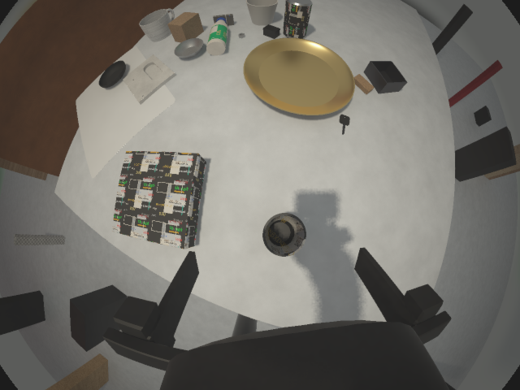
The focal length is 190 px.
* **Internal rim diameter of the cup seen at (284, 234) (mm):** 55 millimetres
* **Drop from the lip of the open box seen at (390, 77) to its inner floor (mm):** 43 millimetres
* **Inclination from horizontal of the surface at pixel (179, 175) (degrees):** 0°
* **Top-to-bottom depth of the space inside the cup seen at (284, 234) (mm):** 71 millimetres
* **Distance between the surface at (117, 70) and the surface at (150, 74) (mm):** 169 millimetres
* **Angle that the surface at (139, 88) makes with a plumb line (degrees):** 90°
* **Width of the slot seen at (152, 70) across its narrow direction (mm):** 36 millimetres
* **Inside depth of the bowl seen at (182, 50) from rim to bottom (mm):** 20 millimetres
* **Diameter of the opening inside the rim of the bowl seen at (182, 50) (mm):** 79 millimetres
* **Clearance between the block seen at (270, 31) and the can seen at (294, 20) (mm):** 11 millimetres
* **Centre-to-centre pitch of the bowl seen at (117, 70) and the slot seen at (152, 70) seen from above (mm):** 163 millimetres
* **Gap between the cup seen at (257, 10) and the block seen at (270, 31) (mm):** 31 millimetres
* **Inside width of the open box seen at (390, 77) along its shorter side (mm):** 71 millimetres
